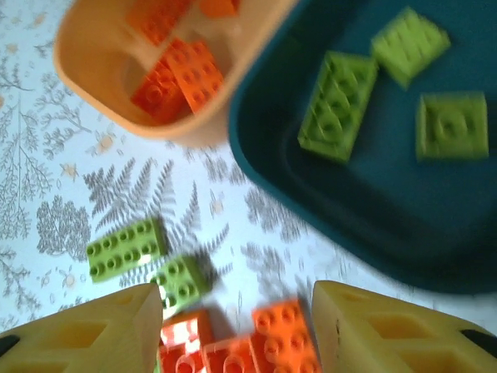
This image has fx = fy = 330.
**Question:** After rotating the image a quarter turn to the right, would the orange lego @ (x=198, y=75) sit below or above the green brick @ (x=348, y=77)?
**Answer:** above

**Question:** Quick one: tapping the orange lego @ (x=198, y=75) to move it nearer the green brick @ (x=348, y=77). left or right side, as seen in the image?
**Answer:** left

